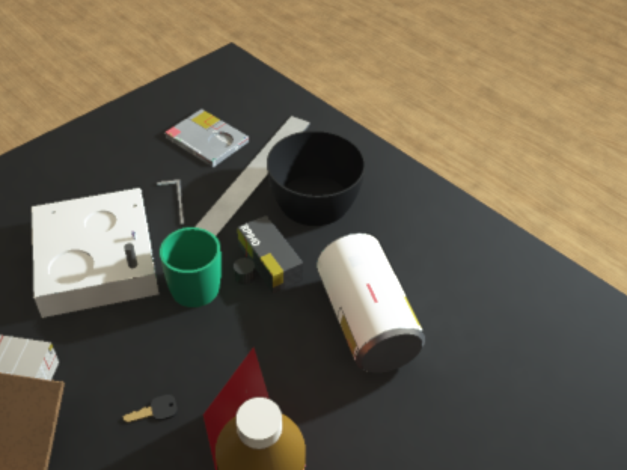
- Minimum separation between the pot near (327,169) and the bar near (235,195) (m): 0.024
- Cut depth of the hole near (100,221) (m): 0.003
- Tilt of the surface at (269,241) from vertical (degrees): 90
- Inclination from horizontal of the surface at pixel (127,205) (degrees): 1
